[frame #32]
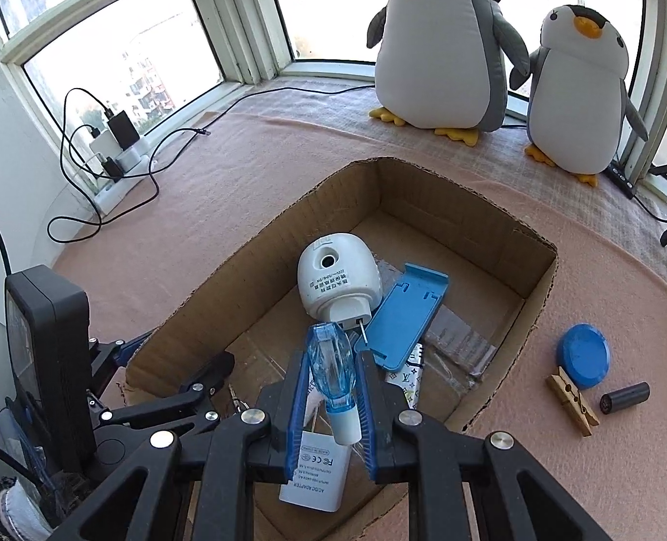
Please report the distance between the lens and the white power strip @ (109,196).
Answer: approximately 38.4 cm
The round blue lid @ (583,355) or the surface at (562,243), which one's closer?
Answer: the round blue lid @ (583,355)
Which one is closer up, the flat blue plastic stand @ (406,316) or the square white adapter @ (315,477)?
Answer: the square white adapter
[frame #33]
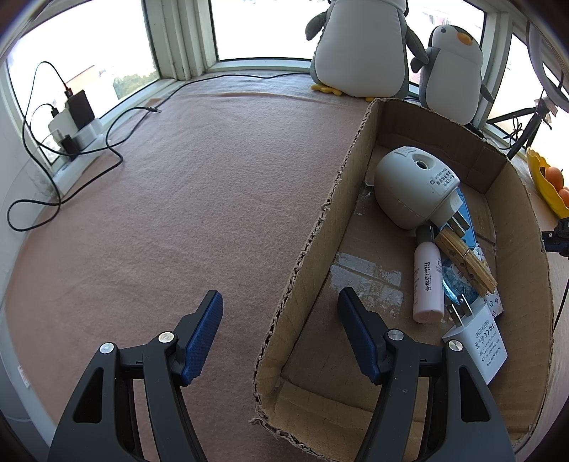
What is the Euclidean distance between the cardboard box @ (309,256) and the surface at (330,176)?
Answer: approximately 12.9 cm
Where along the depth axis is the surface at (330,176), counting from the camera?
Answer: approximately 18.7 cm
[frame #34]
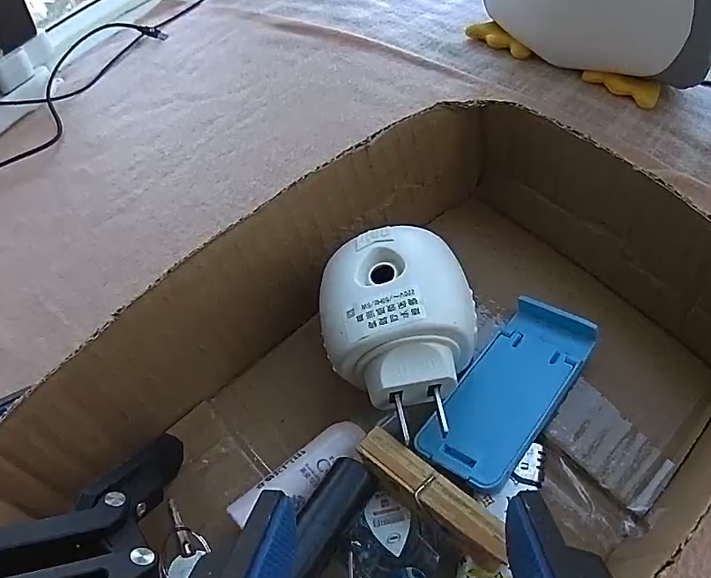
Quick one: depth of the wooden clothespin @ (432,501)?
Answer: approximately 15.5 cm
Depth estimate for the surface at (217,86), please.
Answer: approximately 37.9 cm
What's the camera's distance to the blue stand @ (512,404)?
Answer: approximately 18.4 cm
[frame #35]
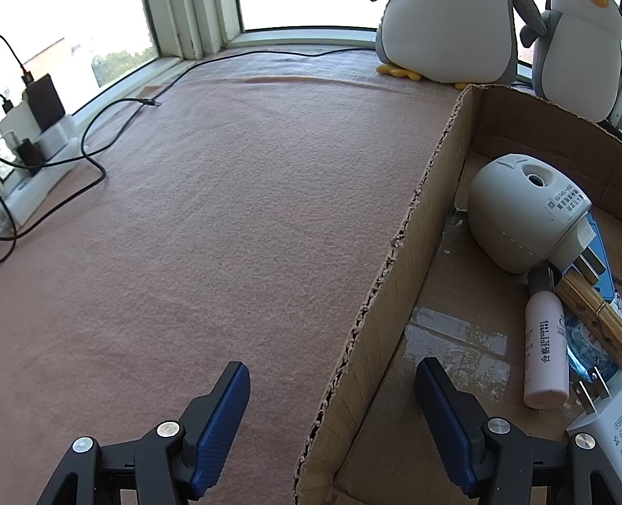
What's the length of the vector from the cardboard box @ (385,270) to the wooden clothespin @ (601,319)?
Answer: approximately 11.1 cm
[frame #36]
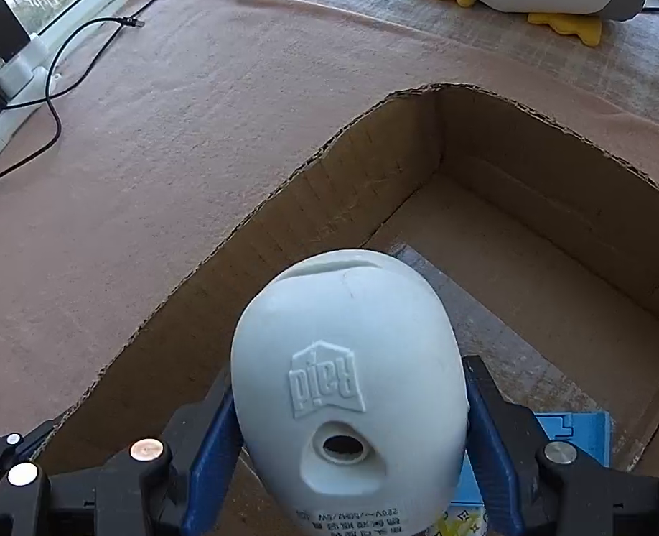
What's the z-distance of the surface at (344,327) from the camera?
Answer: approximately 8.4 cm
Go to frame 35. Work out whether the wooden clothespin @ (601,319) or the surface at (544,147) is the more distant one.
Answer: the surface at (544,147)
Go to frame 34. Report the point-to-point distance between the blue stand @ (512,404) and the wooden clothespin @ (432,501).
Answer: approximately 4.9 cm
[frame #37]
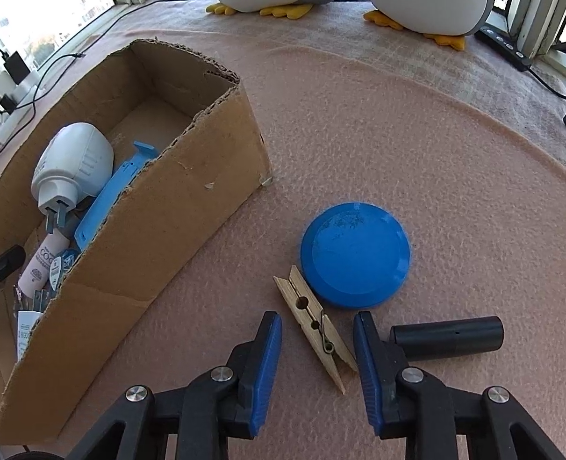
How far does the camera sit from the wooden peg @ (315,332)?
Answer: approximately 11.3 cm
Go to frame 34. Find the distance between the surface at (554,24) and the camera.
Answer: approximately 32.7 cm
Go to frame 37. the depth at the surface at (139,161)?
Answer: approximately 17.1 cm
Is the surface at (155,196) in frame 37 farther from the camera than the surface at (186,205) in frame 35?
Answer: no
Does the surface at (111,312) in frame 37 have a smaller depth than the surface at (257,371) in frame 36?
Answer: no
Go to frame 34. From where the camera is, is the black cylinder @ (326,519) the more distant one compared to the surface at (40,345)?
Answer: no
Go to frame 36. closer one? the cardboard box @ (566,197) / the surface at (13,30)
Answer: the cardboard box @ (566,197)
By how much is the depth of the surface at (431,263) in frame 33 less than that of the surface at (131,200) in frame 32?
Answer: 27.9 cm
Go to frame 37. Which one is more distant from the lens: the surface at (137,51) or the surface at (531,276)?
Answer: the surface at (137,51)
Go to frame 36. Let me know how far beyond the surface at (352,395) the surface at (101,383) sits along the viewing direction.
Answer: approximately 6.2 cm
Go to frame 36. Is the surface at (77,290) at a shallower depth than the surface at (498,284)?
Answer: no
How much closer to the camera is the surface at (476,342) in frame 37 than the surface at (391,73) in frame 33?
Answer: 15.4 cm
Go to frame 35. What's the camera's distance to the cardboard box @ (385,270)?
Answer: approximately 8.3 cm
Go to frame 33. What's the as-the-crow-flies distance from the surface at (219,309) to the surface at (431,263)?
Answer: approximately 13.1 cm
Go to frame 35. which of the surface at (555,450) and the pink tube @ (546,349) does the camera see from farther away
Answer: the pink tube @ (546,349)
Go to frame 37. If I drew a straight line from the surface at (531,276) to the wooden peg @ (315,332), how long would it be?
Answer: approximately 12.0 cm
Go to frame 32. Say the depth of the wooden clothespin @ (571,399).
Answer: approximately 14.3 cm
